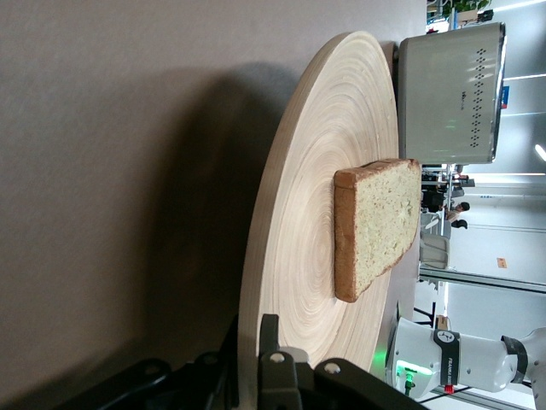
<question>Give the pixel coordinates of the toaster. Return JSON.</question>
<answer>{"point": [448, 95]}</answer>
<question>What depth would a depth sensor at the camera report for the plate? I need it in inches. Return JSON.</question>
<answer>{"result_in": 9.1}</answer>
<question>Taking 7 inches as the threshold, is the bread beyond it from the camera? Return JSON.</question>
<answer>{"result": true}</answer>
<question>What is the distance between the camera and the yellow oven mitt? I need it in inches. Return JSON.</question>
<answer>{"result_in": null}</answer>
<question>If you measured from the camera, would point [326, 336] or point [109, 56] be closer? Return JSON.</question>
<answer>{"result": "point [109, 56]"}</answer>
